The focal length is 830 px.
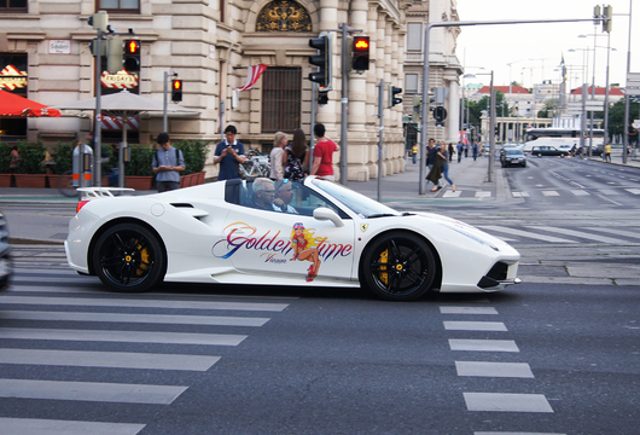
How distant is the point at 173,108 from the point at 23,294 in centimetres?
1859

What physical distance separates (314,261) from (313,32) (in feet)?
87.3

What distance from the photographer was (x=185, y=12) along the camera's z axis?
92.6 feet

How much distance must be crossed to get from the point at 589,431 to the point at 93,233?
230 inches

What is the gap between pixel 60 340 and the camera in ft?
22.0

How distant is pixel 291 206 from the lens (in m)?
8.78

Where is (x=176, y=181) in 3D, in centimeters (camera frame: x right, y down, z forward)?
(-259, -64, 1498)

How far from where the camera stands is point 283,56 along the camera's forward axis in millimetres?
34198

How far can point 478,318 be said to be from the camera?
7.76m

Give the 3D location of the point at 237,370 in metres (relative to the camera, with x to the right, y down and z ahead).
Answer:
(-0.59, 1.08, 5.87)

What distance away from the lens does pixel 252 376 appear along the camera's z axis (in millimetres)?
5726

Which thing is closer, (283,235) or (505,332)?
(505,332)

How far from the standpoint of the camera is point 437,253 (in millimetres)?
8398

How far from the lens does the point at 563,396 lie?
5314 millimetres

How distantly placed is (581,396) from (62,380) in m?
3.42

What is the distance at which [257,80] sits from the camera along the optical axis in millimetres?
33429

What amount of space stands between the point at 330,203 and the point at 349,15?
87.8ft

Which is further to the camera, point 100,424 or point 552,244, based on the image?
point 552,244

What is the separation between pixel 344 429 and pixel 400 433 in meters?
0.31

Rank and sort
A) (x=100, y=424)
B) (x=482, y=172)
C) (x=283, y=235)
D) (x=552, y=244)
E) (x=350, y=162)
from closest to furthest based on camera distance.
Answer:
(x=100, y=424)
(x=283, y=235)
(x=552, y=244)
(x=350, y=162)
(x=482, y=172)

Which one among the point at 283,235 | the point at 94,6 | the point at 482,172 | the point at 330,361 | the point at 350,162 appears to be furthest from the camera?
the point at 482,172

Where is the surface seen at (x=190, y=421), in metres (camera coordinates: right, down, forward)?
(-0.75, 1.17, 4.78)
